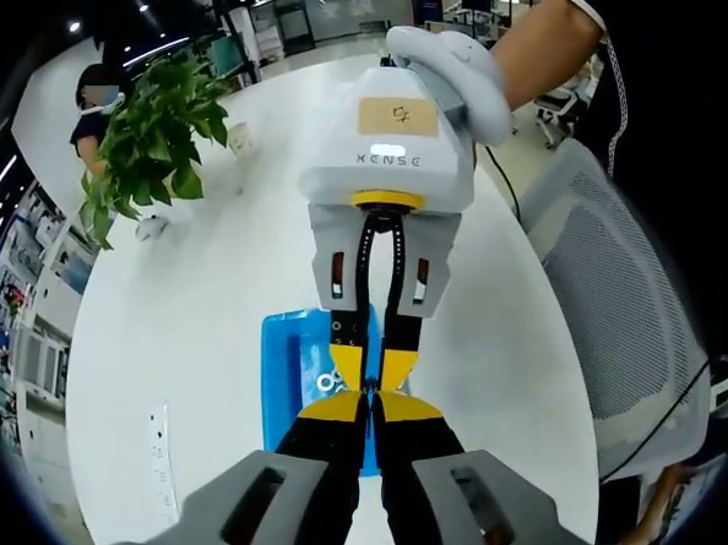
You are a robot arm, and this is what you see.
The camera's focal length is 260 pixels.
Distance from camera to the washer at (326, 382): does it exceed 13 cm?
yes
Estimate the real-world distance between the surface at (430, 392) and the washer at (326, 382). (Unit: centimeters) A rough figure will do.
~11 cm
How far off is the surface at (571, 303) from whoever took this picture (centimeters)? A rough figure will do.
~28 cm
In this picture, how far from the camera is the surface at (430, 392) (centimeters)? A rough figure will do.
~25 cm
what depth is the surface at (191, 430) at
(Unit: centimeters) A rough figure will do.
~25 cm
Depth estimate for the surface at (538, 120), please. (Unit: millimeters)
~1607 mm
